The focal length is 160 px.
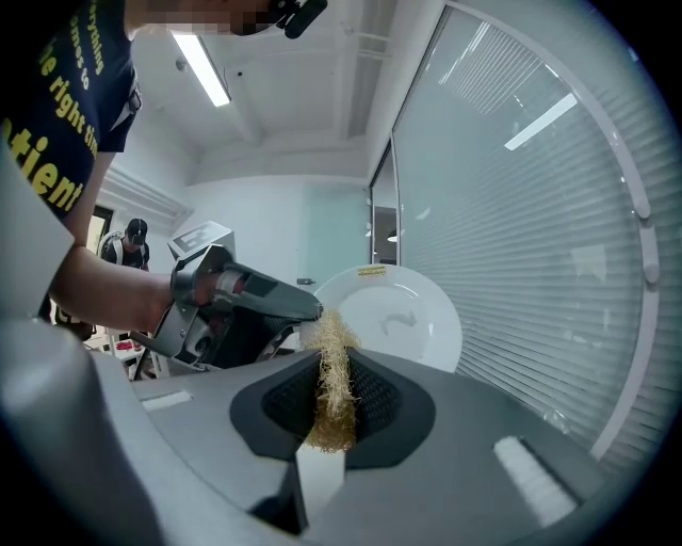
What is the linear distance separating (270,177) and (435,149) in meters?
2.19

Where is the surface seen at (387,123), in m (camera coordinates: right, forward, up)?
(0.446, 1.172, 1.364)

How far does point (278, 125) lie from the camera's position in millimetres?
2027

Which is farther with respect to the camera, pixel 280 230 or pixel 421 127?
pixel 280 230

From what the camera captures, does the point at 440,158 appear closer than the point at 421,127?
Yes

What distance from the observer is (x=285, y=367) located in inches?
2.89

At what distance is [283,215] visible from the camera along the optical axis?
2.02 m

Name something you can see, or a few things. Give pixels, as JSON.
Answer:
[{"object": "scrubber", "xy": [333, 389]}]

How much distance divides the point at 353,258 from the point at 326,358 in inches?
77.02

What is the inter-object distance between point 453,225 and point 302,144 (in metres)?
2.71

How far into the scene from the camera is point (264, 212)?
6.600 feet

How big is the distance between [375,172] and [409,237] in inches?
50.91

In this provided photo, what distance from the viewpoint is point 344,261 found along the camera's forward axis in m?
2.02

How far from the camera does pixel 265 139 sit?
2.18 m

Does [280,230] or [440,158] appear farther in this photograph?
[280,230]

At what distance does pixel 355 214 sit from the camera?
206.2 centimetres

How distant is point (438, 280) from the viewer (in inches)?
26.02

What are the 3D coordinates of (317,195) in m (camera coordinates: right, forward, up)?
(-0.312, 2.051, 0.977)
